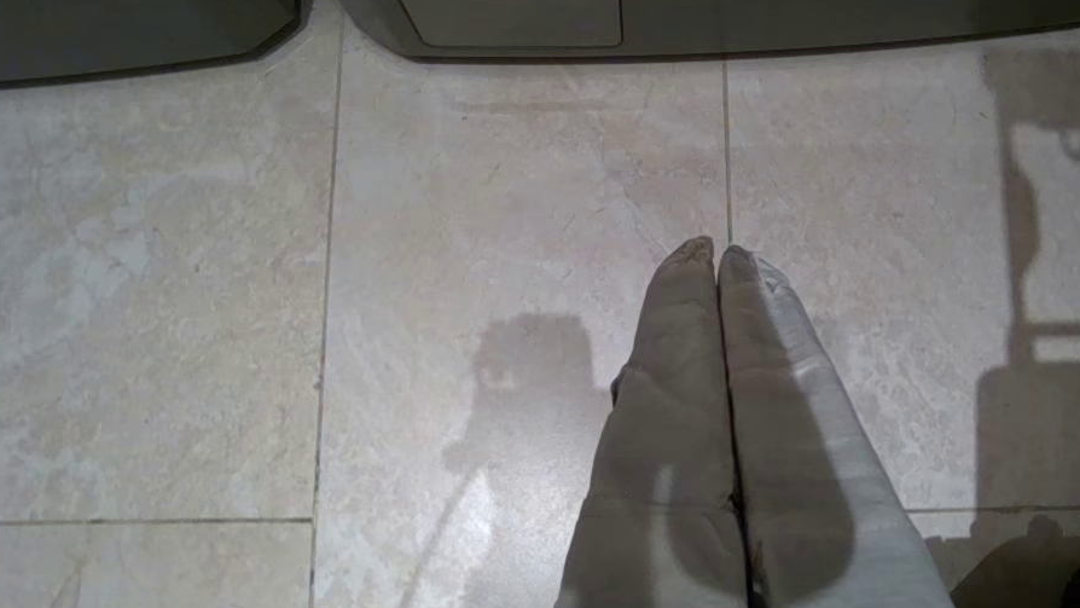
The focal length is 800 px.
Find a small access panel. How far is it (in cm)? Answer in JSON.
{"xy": [503, 3], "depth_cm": 57.8}
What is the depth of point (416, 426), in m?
0.618
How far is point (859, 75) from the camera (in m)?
0.674
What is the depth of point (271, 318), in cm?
63.0
